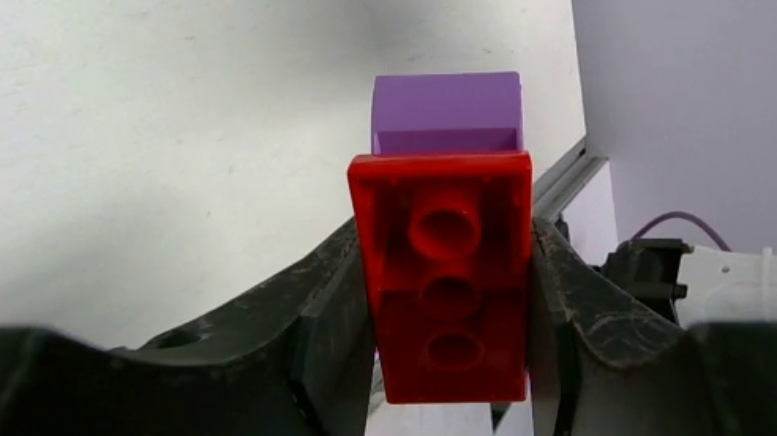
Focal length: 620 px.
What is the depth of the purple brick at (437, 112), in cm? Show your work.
True size ~ 3.1 cm
Endpoints: (372, 115), (522, 110)
Size in pixels = sqrt((522 - 372)**2 + (115 - 110)**2) = 150 px
Depth = focal length * true size / size in pixels = 620 * 3.1 / 150 = 12.8 cm
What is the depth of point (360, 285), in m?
0.114
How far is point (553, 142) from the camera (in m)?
0.672
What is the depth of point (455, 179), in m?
0.112
